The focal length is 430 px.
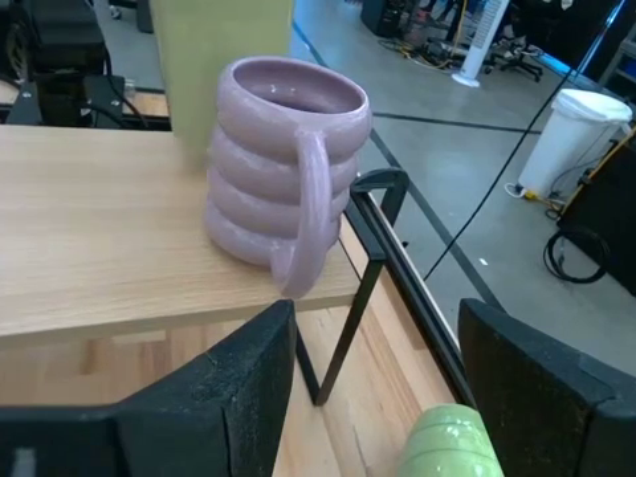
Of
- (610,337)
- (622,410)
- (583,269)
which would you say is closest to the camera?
(622,410)

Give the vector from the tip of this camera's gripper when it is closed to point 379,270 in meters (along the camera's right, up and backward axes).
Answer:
(0.021, -0.001, -0.154)

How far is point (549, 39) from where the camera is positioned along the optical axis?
14.902ft

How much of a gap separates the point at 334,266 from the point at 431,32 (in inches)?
203.49

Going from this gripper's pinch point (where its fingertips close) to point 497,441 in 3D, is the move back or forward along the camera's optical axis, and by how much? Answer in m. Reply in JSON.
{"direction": "back", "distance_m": 0.024}

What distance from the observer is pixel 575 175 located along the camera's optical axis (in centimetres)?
260.0

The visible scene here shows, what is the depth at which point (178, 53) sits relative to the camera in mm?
277

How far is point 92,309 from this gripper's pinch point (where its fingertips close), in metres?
0.179

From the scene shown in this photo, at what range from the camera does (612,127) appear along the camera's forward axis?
7.479ft

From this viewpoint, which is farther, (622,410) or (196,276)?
(196,276)

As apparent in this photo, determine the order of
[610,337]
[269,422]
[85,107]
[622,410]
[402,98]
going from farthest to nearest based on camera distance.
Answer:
[402,98] > [610,337] > [85,107] > [269,422] > [622,410]

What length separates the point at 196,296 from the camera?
247 mm

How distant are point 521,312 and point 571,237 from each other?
2.623 feet

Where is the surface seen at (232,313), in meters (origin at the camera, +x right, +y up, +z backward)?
(-0.049, -0.043, -0.251)

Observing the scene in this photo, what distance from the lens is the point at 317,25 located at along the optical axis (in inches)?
169.31

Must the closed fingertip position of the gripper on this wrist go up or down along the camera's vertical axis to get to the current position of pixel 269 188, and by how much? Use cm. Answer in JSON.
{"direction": "up", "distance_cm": 4.4}

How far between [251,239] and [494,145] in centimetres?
329.3

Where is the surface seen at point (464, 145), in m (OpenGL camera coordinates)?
(1.057, 0.672, -3.030)

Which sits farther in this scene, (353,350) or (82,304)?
(353,350)

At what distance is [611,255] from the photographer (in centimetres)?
220.0

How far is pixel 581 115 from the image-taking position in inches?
87.80

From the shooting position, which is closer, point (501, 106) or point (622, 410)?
point (622, 410)

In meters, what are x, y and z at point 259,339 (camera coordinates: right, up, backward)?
(-0.011, -0.019, -0.081)

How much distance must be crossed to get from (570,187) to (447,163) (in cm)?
79.8

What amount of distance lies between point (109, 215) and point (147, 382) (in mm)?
150

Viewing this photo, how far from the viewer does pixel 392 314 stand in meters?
0.461

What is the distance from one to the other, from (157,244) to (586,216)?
100.67 inches
